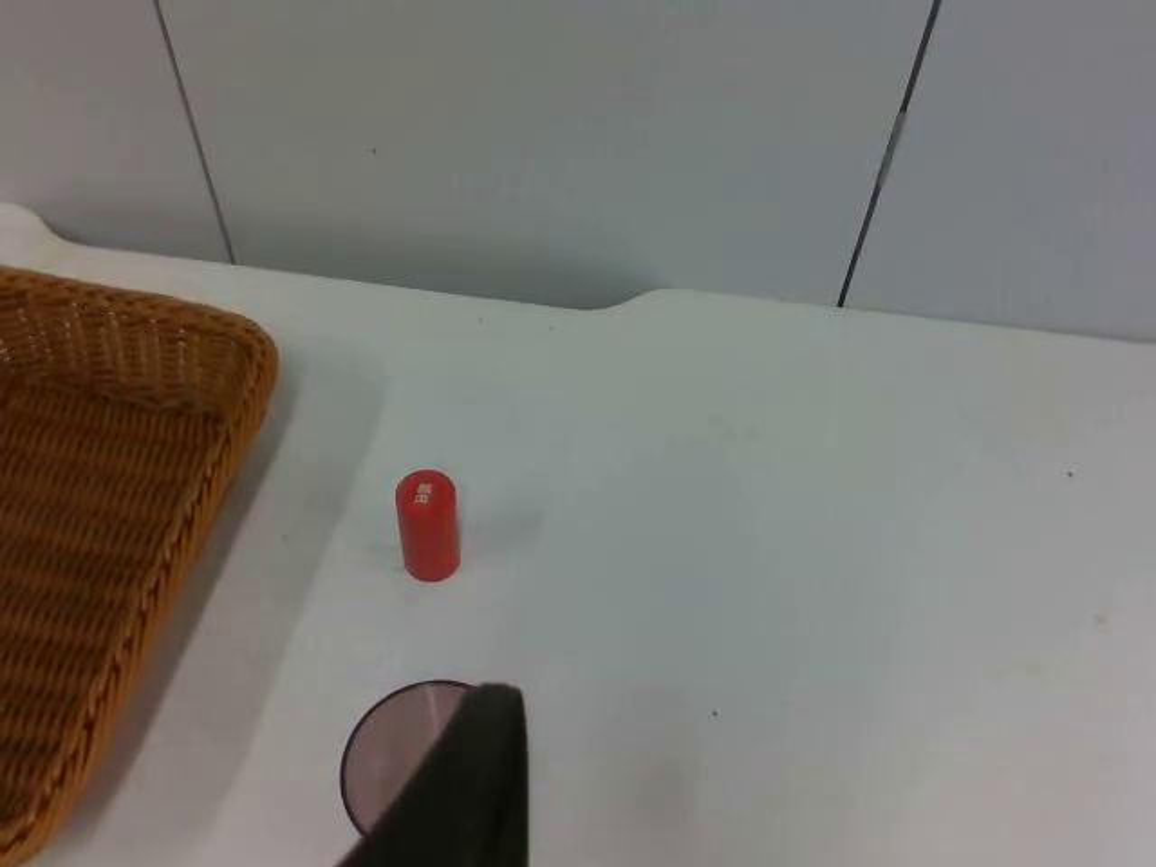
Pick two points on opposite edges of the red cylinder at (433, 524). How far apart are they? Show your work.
True span: about 2.8 cm
Edges: (400, 527), (457, 523)
Apparent span = sqrt((457 - 400)^2 + (527 - 523)^2) = 57 px
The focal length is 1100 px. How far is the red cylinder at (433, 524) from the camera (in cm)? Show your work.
Distance from the camera = focal length * true span / apparent span = 1100 * 2.8 / 57 = 54.0 cm
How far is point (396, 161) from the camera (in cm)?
66.1
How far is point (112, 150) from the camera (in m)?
0.69
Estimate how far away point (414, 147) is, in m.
0.65
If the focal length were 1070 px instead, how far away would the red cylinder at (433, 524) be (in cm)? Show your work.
Distance from the camera = focal length * true span / apparent span = 1070 * 2.8 / 57 = 52.6 cm
